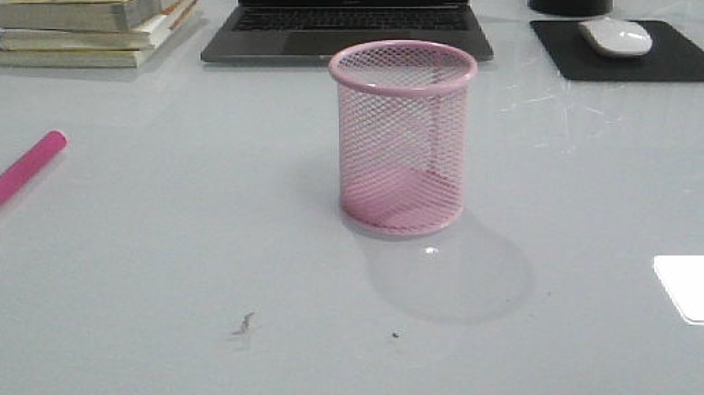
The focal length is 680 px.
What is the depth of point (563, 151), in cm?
51.4
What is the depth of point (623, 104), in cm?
60.0
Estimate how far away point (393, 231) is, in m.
0.411
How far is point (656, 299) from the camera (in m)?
0.359
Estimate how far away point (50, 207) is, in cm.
44.7
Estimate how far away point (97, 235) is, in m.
0.418
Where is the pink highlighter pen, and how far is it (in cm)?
(53, 144), 50.5 cm
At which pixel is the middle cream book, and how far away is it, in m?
(151, 32), 0.704 m
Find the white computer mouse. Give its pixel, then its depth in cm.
(617, 37), 69.4 cm
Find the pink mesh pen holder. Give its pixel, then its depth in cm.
(403, 104), 38.0 cm
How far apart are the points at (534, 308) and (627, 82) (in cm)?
35.4
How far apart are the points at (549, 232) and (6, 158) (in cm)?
40.0
